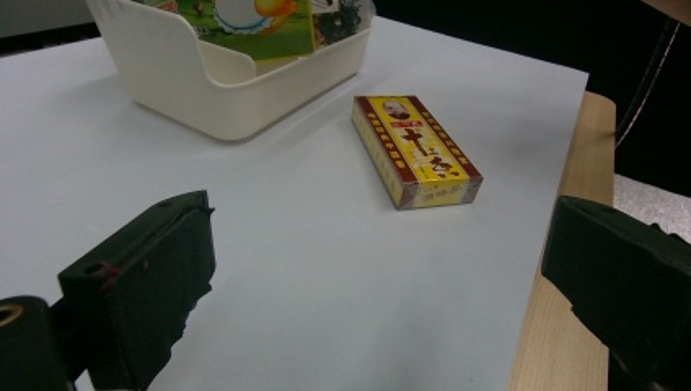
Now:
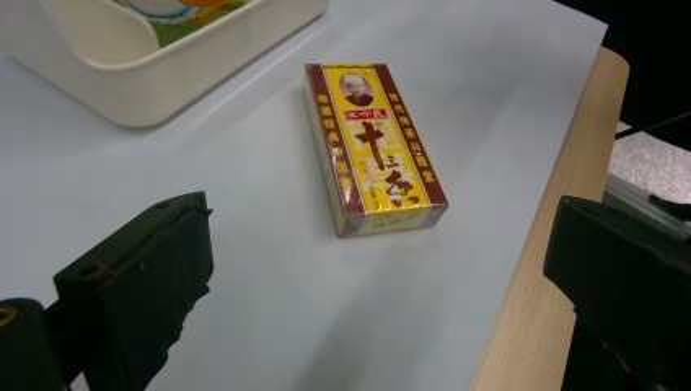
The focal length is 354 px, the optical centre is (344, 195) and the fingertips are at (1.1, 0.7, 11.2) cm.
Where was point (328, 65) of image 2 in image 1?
[371, 96]
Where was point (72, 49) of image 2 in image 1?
[204, 69]
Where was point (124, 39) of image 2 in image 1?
[232, 71]
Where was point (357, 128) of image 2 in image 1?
[401, 132]
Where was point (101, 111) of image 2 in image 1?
[204, 129]
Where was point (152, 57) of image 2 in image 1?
[255, 79]
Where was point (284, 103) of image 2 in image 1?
[338, 127]
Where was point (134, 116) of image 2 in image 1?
[231, 129]
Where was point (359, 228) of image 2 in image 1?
[413, 198]
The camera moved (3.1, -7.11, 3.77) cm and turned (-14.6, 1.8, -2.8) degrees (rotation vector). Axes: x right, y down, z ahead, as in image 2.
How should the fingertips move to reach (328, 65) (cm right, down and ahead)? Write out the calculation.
Match in image 1: (371, 96)
Lens distortion: small
Corrected for the turn = (371, 96) rotated by (14.6, -1.8, 2.8) degrees = (370, -9)
Parallax in y = -9 - 65 = -74 px
Pixels from centre = -9 - 195 = -204 px
Depth = (focal length * move down - pixels from centre * move ahead) / parallax = (354 * (-7.11) - (-204) * 3.77) / (-74) = (-2516.94 - (-769.08)) / (-74) = -1747.86 / (-74) = 23.6 cm
Right of the camera = (x - centre x) * depth / focal length = (328 - 344) * 23.6 / 354 = -1.1 cm
Down from the camera = (y - centre y) * depth / focal length = (65 - 195) * 23.6 / 354 = -8.7 cm
From the fingertips = (right, down, depth) - fingertips = (-1.1, -8.7, 23.6) - (1.1, 0.7, 11.2) = (-2.2, -9.4, 12.4) cm
Would the fingertips close on that exact spot? no
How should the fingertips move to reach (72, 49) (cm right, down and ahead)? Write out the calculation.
Match in image 1: (204, 69)
Lens distortion: small
Corrected for the turn = (204, 69) rotated by (14.6, -1.8, 2.8) degrees = (180, -57)
Parallax in x = 180 - 72 = 108 px
Pixels from centre = 180 - 344 = -164 px
Depth = (focal length * move right - pixels from centre * move ahead) / parallax = (354 * 3.1 - (-164) * 3.77) / 108 = (1097.4 - (-618.28)) / 108 = 1715.68 / 108 = 15.9 cm
Right of the camera = (x - centre x) * depth / focal length = (72 - 344) * 15.9 / 354 = -12.2 cm
Down from the camera = (y - centre y) * depth / focal length = (49 - 195) * 15.9 / 354 = -6.6 cm
From the fingertips = (right, down, depth) - fingertips = (-12.2, -6.6, 15.9) - (1.1, 0.7, 11.2) = (-13.3, -7.3, 4.7) cm
Would the fingertips close on that exact spot? no
